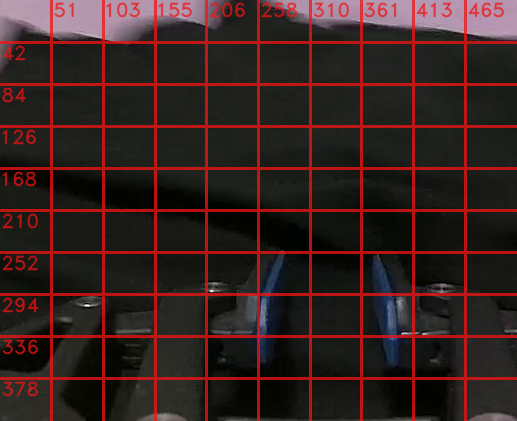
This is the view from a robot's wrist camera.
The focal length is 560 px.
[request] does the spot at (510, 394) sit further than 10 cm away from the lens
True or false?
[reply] false
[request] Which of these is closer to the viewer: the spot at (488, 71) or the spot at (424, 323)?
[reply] spot at (424, 323)
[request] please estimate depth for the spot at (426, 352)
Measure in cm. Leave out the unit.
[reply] 9.3
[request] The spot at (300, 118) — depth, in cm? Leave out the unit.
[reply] 20.3
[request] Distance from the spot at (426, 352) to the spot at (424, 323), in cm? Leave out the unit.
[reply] 0.5
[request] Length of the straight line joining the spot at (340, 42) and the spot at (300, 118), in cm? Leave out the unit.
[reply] 5.2
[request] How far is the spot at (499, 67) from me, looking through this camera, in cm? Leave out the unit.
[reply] 19.0
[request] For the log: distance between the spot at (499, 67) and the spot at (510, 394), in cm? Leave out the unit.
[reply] 15.8
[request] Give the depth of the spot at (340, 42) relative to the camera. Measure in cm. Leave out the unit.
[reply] 23.2
